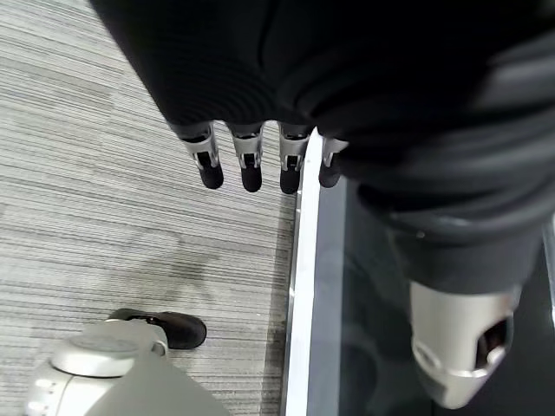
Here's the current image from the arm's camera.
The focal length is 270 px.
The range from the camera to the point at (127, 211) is 22.9 in.
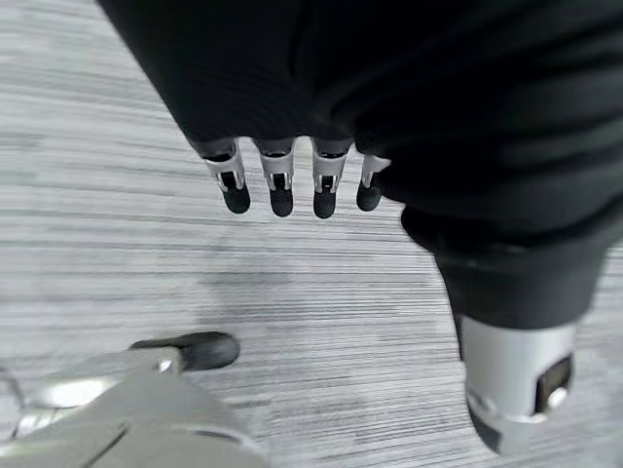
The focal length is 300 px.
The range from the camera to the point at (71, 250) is 20.0 in.
